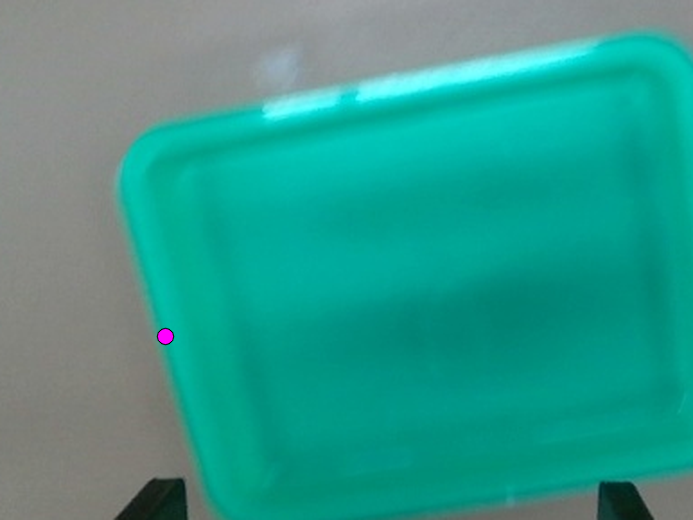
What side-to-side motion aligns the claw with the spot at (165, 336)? 14.6 cm to the left
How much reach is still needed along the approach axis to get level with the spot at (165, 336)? ~23.3 cm
